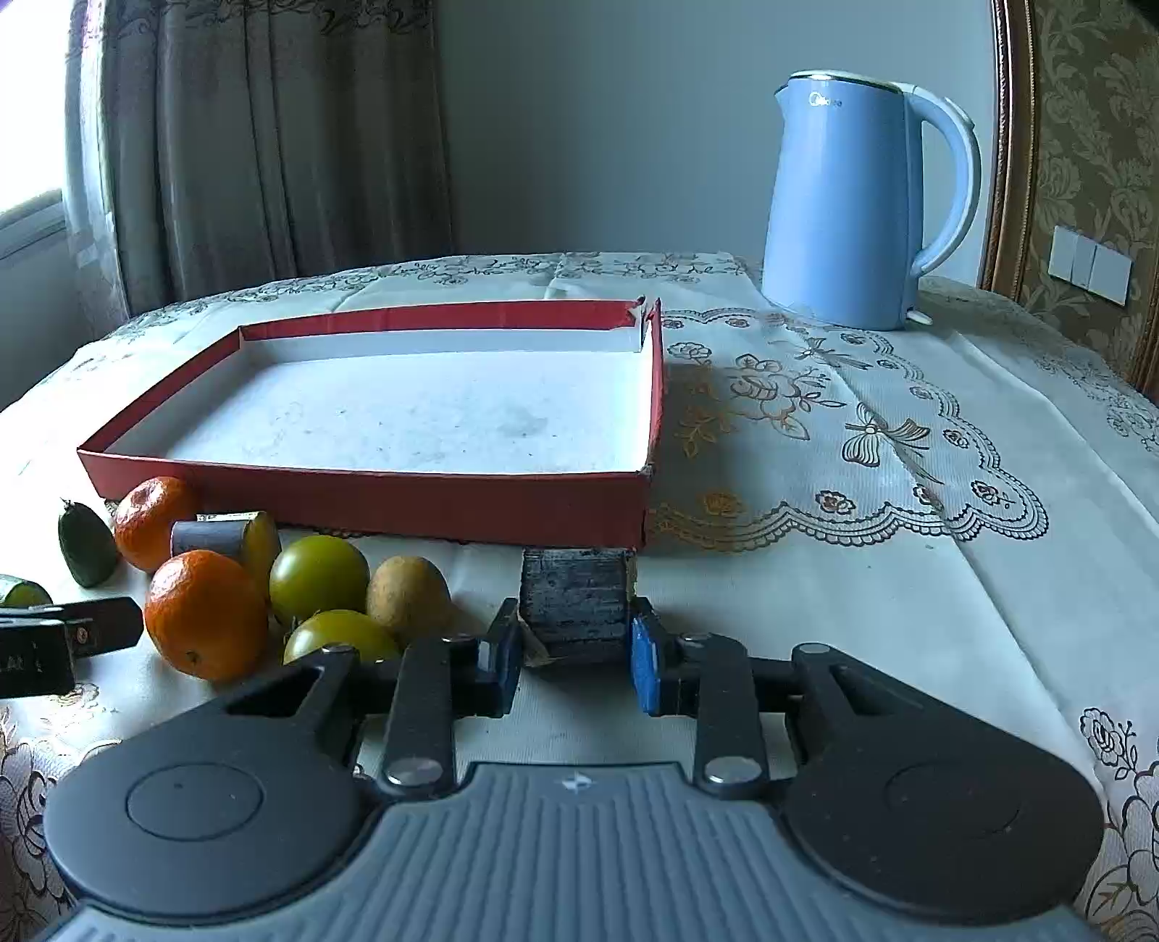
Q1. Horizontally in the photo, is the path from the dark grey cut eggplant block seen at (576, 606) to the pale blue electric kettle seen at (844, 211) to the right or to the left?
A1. right

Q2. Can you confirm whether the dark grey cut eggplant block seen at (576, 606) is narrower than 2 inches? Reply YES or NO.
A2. YES

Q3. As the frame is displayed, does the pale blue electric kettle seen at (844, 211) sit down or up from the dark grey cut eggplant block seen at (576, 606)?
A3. up

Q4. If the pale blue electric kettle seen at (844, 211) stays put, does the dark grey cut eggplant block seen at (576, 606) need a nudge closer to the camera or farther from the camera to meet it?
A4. farther

